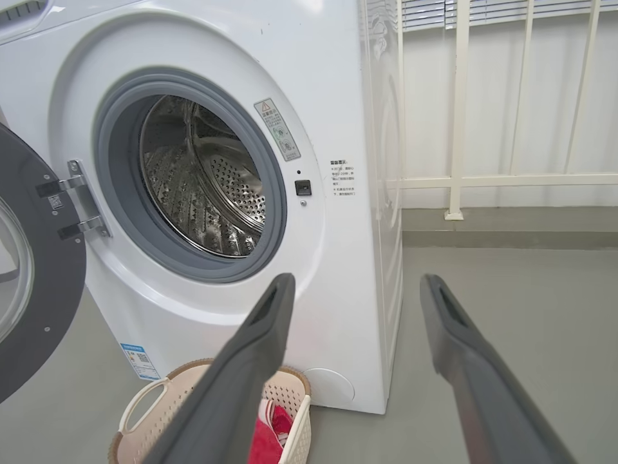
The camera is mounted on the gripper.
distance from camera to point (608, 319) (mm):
711
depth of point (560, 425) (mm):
486
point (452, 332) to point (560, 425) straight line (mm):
667
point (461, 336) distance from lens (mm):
74
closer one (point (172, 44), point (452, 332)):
point (452, 332)
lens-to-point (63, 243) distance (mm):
566
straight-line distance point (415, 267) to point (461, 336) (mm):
1104
